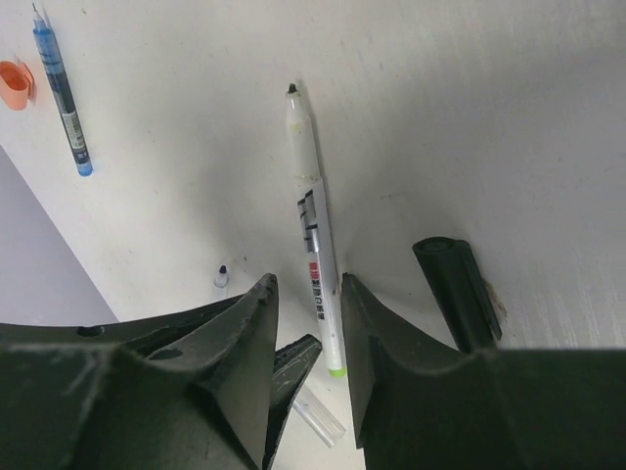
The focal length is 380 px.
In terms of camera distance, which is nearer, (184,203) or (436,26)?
(436,26)

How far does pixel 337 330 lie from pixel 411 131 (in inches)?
3.64

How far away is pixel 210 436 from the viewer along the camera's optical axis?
2.38 inches

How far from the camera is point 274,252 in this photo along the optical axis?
0.583 ft

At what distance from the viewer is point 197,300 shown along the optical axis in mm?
285

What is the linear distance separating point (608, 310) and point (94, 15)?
23.4 cm

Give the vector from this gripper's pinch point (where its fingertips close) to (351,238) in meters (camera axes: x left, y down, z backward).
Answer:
(-0.015, -0.017, 0.012)

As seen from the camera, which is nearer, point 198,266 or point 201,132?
point 201,132

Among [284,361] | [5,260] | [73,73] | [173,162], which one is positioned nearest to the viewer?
[284,361]

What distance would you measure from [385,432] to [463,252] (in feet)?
0.181

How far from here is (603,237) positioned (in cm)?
8.3

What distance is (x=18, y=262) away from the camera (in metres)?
0.584

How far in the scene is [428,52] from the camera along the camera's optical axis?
88 mm

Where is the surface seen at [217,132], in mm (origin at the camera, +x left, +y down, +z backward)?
(41, -44, -161)

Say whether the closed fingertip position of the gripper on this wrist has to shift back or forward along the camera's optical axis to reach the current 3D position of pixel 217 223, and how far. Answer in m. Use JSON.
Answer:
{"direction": "forward", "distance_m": 0.052}

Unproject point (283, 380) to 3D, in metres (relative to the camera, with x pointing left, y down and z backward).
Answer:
(0.013, 0.058, -0.154)

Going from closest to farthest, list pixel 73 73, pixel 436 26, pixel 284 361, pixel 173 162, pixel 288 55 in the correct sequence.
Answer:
1. pixel 436 26
2. pixel 288 55
3. pixel 284 361
4. pixel 173 162
5. pixel 73 73

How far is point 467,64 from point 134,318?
50.4 centimetres

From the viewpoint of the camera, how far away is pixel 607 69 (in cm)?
6.9

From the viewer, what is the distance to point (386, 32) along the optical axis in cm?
9.2

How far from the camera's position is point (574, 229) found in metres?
0.086

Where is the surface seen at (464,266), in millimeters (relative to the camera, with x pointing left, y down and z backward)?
(-41, 8, -103)

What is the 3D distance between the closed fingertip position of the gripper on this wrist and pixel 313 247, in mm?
15

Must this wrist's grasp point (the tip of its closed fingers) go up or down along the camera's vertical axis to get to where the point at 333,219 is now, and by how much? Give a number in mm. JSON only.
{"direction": "up", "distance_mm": 24}

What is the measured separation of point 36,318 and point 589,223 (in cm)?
72.4

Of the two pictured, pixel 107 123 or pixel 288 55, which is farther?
pixel 107 123

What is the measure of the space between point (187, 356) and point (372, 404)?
0.037 meters
